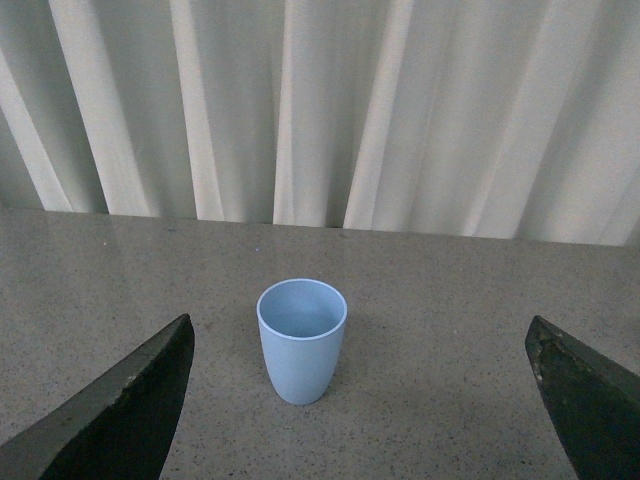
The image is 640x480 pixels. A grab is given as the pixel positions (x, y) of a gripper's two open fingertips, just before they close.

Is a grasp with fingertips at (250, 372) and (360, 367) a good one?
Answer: No

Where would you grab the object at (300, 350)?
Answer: [[252, 331], [350, 331]]

